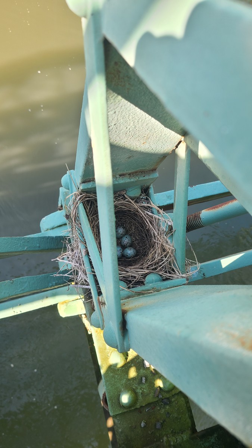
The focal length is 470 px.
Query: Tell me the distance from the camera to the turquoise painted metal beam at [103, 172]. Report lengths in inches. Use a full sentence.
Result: From the lens, the turquoise painted metal beam at [103, 172] is about 32 inches away.
